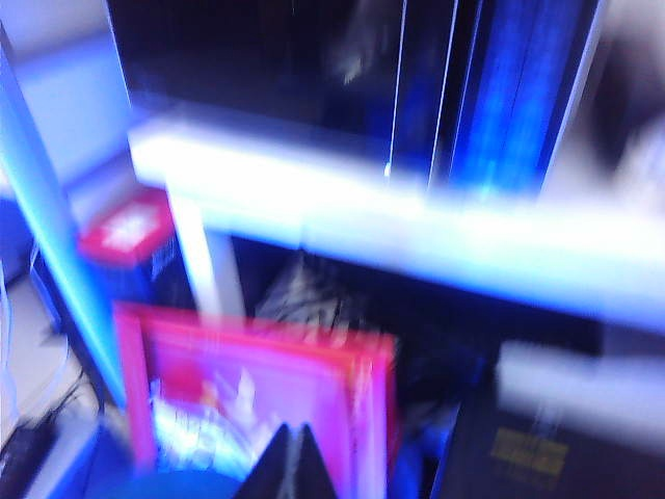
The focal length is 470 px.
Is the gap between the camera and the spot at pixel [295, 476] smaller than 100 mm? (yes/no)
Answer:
Yes
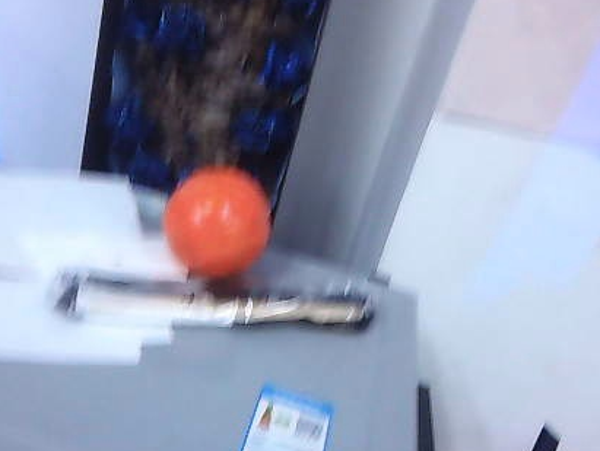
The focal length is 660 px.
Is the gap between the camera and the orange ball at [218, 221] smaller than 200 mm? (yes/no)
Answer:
No
